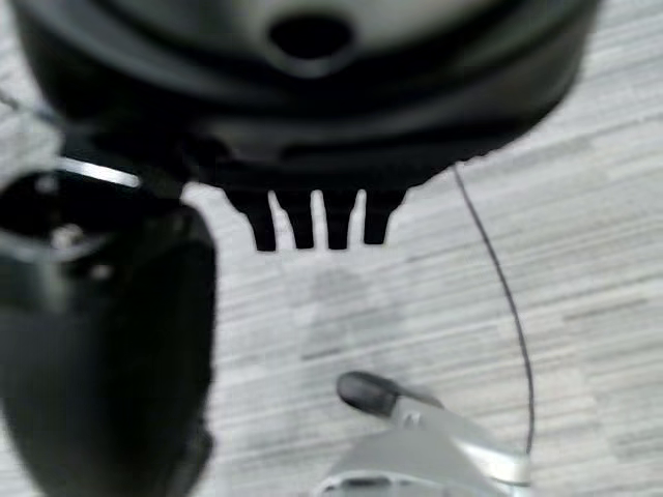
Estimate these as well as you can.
Which one is less deep in the scene, pixel (182, 429) or pixel (264, 40)? Answer: Pixel (264, 40)
I wonder if pixel (209, 331) is further away from the camera than pixel (622, 268). True or false? Answer: False
Say whether pixel (62, 119) is located less than 43 millimeters from the camera that shot this. True or false? Answer: False
